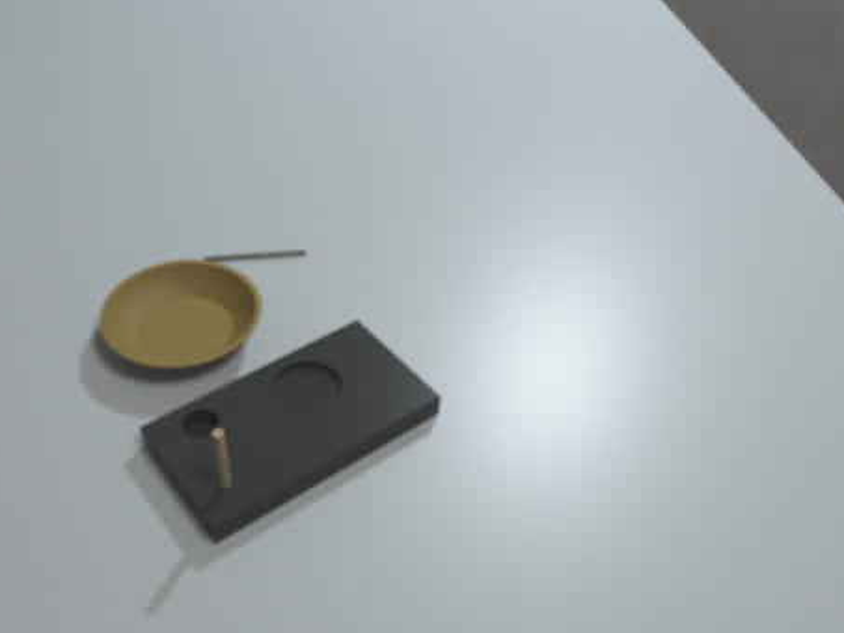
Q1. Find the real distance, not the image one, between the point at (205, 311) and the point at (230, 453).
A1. 10 centimetres.

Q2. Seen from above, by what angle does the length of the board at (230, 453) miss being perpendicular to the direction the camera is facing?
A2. 40 deg.

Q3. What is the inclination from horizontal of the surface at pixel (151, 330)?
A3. 0 deg.

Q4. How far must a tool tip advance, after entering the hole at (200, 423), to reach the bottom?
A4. 1 centimetre.

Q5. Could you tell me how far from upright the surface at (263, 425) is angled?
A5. 90 deg.

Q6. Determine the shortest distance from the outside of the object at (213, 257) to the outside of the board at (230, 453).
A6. 7 centimetres.

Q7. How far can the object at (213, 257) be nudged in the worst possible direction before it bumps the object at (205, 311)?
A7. 2 centimetres.

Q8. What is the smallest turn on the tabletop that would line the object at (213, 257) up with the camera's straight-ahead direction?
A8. 76 deg.

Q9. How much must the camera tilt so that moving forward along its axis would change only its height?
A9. 48 deg.

